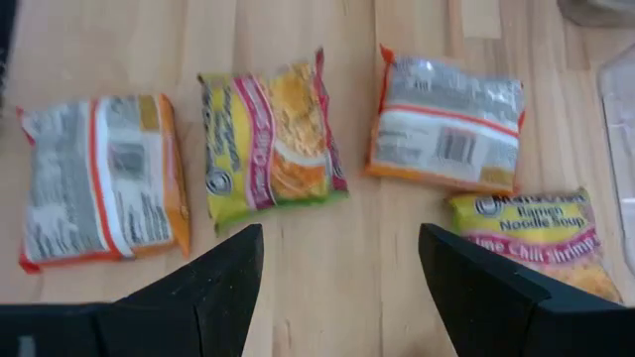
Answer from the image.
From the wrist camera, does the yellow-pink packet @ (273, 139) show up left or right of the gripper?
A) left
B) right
A) left
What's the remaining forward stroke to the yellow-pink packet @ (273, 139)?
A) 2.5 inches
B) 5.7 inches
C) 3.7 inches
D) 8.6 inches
B) 5.7 inches
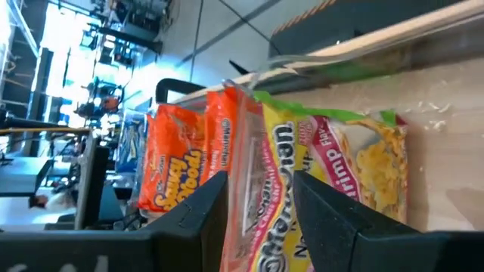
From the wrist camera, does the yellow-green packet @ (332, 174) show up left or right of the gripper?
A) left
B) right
B) right
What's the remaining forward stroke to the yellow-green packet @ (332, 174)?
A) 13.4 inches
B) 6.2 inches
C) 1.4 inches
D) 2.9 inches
C) 1.4 inches
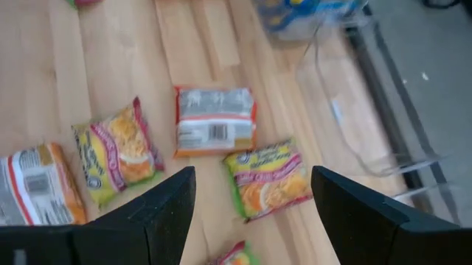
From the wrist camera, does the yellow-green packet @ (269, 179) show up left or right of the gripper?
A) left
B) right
B) right
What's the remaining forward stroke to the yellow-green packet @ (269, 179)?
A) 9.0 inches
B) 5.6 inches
A) 9.0 inches
